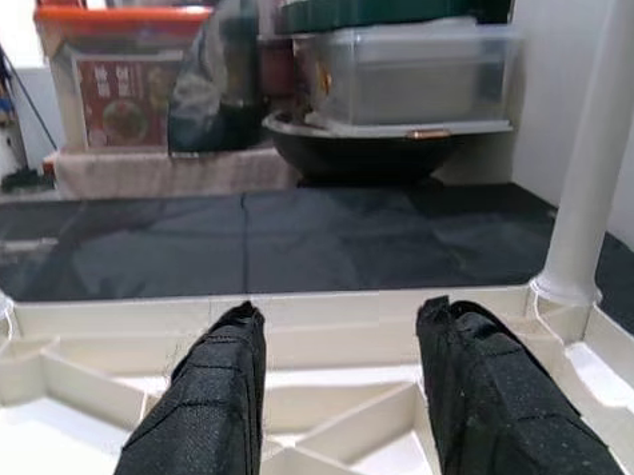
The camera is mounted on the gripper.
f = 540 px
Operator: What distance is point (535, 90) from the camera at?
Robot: 83.5 cm
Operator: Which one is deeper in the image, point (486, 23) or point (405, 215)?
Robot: Point (486, 23)
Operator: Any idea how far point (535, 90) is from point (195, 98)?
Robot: 66.6 cm
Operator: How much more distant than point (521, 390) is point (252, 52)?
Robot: 112.7 cm
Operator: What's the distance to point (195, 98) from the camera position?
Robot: 115.4 cm
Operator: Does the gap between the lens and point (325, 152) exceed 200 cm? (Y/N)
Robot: N
